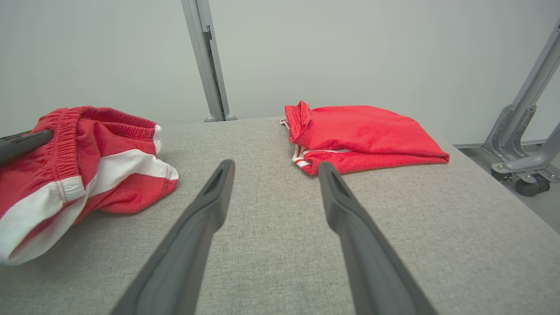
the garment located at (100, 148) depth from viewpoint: 20 cm.
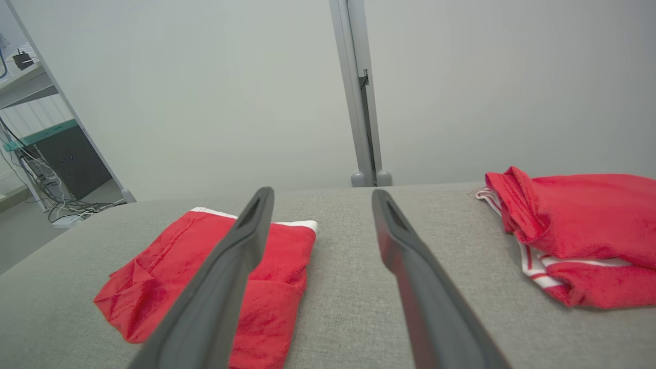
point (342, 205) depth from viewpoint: 36 cm.
